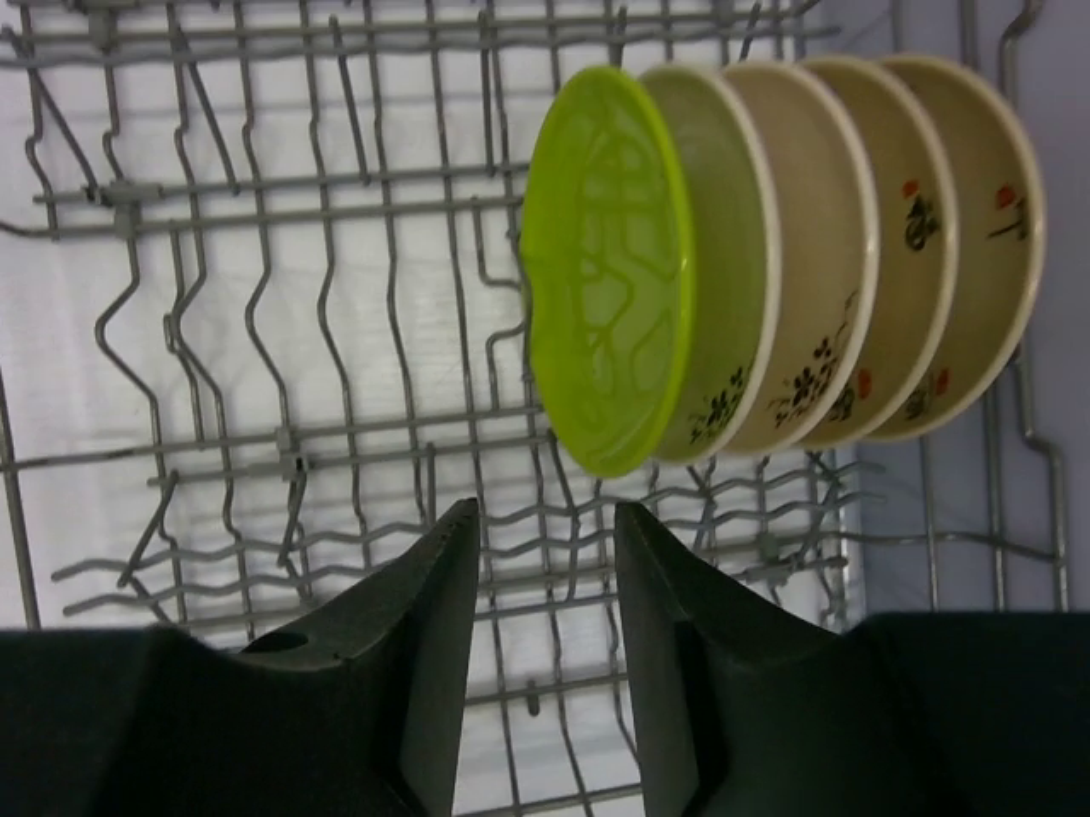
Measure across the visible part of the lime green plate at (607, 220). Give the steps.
Actual span ≈ 13.8 cm
Edge pixels: (608, 67), (608, 475)
Apparent span = 475 - 67 = 408 px
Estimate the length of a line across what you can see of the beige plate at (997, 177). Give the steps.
Actual span ≈ 11.5 cm
Edge pixels: (955, 415), (966, 71)
Apparent span = sqrt((966 - 955)^2 + (415 - 71)^2) = 344 px
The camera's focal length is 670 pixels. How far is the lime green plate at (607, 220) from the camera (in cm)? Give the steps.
Distance = focal length * actual span / apparent span = 670 * 13.8 / 408 = 22.7 cm
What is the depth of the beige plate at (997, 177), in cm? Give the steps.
Distance = focal length * actual span / apparent span = 670 * 11.5 / 344 = 22.4 cm
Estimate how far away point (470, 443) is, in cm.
32.4
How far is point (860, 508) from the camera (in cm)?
35.2
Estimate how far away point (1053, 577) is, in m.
0.28
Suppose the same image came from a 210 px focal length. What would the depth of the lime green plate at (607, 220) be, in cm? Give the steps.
Distance = focal length * actual span / apparent span = 210 * 13.8 / 408 = 7.1 cm
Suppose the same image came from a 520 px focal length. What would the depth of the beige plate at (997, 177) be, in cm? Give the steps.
Distance = focal length * actual span / apparent span = 520 * 11.5 / 344 = 17.4 cm
